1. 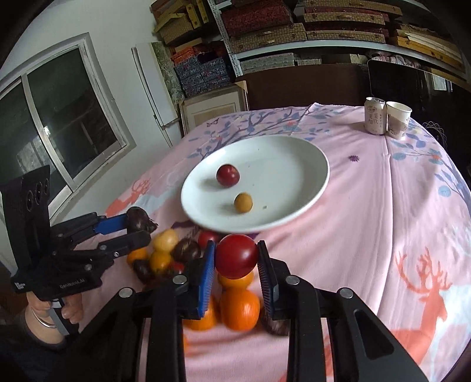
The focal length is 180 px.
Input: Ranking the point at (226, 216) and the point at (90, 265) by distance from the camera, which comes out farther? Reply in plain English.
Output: the point at (226, 216)
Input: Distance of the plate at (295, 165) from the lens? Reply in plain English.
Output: It's 32.5 cm away.
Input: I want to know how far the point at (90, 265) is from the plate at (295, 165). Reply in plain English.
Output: About 33.8 cm, straight-line.
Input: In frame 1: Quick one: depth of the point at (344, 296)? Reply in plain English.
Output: Depth: 6.3 cm.
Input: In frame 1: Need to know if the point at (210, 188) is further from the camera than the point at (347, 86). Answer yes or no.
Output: No.
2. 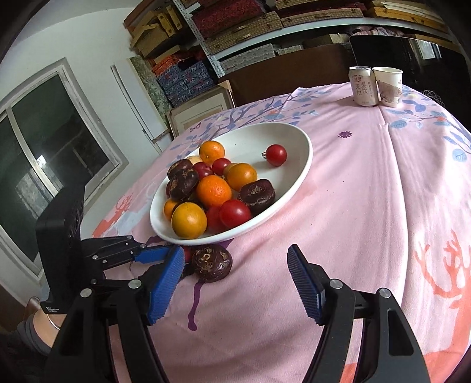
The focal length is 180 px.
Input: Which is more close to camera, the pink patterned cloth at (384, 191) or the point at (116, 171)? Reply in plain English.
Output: the pink patterned cloth at (384, 191)
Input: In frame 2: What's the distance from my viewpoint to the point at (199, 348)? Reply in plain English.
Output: I'd say 11.3 cm.
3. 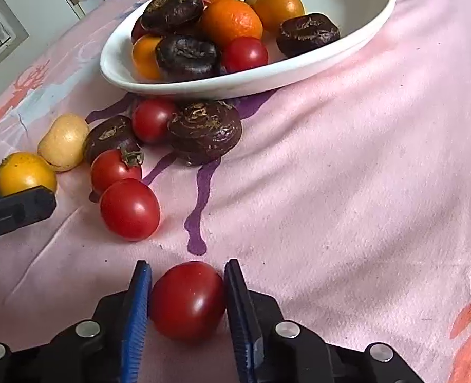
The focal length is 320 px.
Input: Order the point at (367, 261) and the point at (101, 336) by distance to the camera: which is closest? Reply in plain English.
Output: The point at (101, 336) is closer.
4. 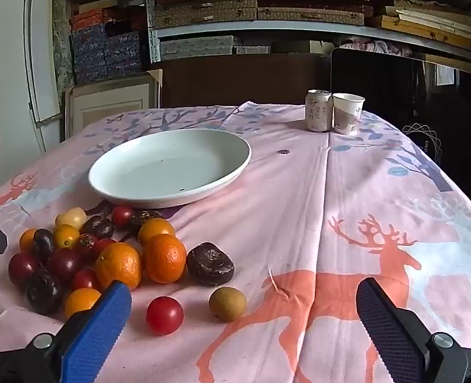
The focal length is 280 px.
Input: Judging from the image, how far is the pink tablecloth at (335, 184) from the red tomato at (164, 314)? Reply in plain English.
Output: Looks like 30.1 cm.
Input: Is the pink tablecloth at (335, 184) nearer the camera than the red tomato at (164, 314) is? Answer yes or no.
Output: No.
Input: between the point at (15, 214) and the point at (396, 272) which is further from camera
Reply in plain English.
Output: That would be the point at (15, 214).
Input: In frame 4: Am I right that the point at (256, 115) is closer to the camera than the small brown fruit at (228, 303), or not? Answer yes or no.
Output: No.
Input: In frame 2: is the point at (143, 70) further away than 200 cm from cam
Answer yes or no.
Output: No.
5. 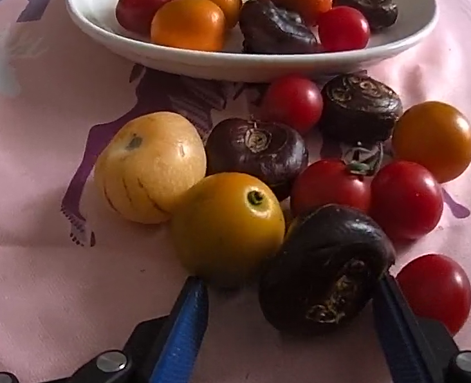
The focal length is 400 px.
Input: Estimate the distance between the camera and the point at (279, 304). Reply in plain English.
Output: The camera is 11.1 cm from the point at (279, 304).
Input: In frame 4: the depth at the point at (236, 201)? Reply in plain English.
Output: It's 37.0 cm away.
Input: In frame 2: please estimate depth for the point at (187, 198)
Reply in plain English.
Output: It's roughly 22.6 cm from the lens.
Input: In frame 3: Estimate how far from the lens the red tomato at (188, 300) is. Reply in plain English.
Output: It's 10.4 cm away.
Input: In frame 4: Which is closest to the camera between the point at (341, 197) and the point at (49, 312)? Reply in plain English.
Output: Should be the point at (49, 312).
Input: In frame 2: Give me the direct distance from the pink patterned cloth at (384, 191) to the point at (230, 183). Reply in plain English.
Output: roughly 18.4 cm
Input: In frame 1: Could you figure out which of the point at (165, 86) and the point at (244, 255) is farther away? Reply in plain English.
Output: My answer is the point at (165, 86).
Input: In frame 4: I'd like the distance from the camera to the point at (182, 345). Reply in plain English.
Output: Depth: 18.5 cm.
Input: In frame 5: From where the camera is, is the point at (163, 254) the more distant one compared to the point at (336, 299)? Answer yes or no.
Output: Yes.
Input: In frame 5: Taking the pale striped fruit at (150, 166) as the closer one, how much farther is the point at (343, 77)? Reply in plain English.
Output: The point at (343, 77) sits 5.0 cm further back.
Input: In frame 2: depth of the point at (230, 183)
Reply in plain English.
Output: 22.8 cm or so.
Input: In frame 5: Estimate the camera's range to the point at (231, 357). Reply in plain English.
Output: Depth: 12.0 cm.
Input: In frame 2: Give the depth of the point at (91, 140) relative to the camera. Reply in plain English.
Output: The camera is 106.0 cm from the point at (91, 140).
